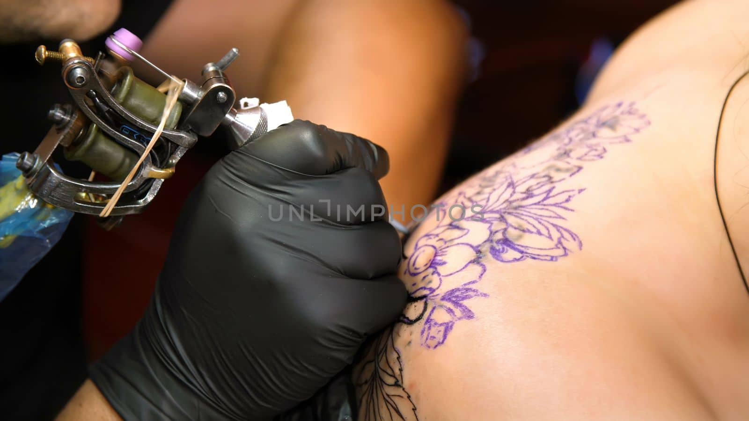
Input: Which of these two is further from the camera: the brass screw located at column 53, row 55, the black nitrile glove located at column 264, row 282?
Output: The black nitrile glove.
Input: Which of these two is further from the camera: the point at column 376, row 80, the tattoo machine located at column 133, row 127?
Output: The point at column 376, row 80.
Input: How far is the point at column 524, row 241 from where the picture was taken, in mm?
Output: About 232 mm.
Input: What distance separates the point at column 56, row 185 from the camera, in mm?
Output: About 199 mm.
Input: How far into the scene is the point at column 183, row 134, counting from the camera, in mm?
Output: About 205 mm.
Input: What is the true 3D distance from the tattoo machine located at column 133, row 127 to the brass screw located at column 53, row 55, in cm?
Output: About 4 cm.
